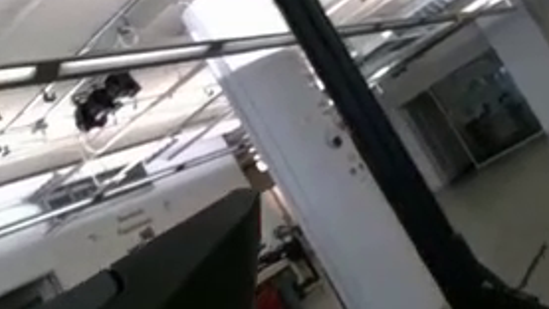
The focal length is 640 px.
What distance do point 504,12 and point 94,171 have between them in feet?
11.96

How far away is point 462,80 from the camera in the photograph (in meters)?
5.19

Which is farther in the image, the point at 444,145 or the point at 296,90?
the point at 444,145

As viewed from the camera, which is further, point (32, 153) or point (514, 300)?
point (32, 153)

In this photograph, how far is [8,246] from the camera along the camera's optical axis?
5.22 metres

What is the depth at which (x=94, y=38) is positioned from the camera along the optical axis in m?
4.71

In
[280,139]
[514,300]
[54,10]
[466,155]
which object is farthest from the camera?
[466,155]

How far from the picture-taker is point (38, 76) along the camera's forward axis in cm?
312.5

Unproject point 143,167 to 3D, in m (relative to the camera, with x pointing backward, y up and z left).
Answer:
(-5.418, -0.093, 1.041)

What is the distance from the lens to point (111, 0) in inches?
171.99

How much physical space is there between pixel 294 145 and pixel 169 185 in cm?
130.5

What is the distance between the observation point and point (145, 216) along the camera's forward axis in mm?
5369

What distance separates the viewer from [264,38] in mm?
4618

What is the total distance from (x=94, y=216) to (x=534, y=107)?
144.45 inches

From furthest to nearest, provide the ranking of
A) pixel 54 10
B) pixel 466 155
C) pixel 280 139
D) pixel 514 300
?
1. pixel 466 155
2. pixel 280 139
3. pixel 54 10
4. pixel 514 300

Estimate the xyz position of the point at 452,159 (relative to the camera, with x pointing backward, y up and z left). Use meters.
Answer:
(-5.142, -0.039, -1.460)

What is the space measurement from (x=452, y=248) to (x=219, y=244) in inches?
24.53

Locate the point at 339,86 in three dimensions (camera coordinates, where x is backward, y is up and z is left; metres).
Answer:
(-0.699, 0.075, -0.073)

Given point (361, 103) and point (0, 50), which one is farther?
point (0, 50)

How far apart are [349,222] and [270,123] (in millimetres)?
902

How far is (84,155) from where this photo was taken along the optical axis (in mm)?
5404

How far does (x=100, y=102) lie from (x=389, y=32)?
2418 mm

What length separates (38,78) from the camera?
313.7 centimetres
